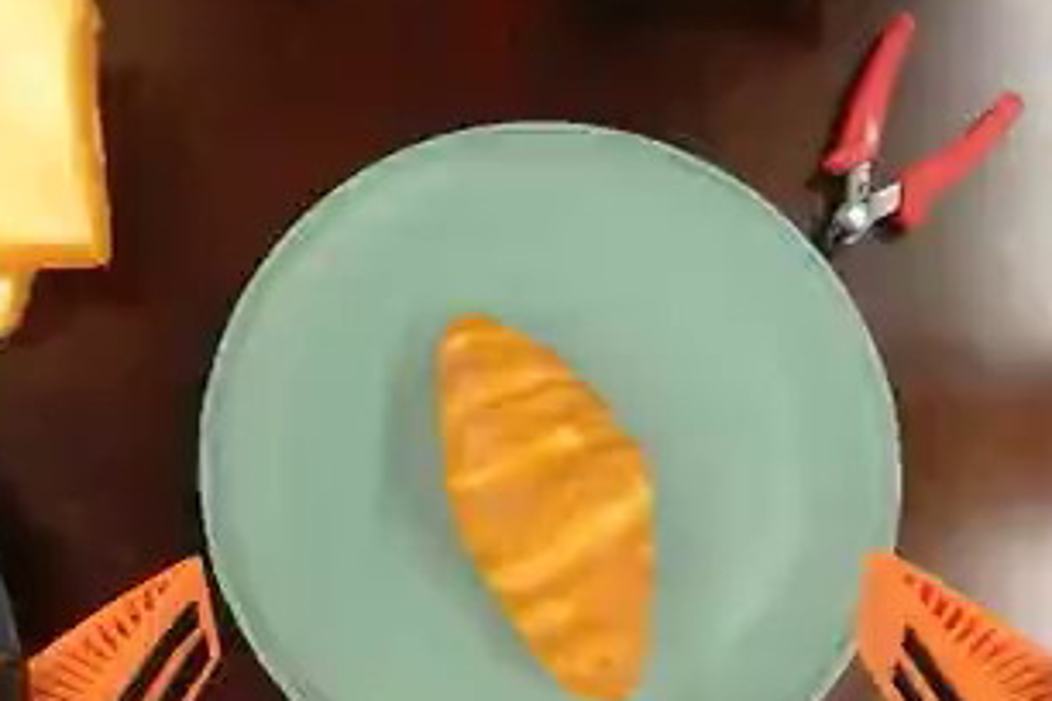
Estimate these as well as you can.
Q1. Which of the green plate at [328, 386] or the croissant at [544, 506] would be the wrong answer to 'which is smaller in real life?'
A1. the green plate

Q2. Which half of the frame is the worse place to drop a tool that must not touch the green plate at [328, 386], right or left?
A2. left

